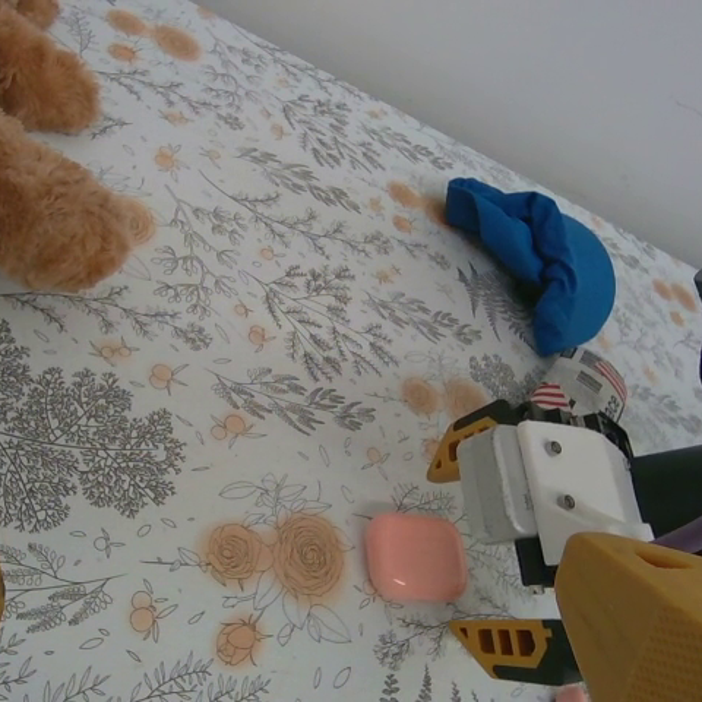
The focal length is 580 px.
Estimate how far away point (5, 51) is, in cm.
32.2
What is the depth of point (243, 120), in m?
0.45
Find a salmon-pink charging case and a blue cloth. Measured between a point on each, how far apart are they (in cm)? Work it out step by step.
Salmon-pink charging case: pixel (414, 552), depth ≈ 30.0 cm
Blue cloth: pixel (555, 255), depth ≈ 46.9 cm
Offset across the image ≈ 24.3 cm
Depth offset = 46.9 - 30.0 = 16.9 cm
Straight-line distance = √(offset across the image² + depth offset²) = √(24.3² + 16.9²) = 29.6 cm
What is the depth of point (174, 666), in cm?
24.4
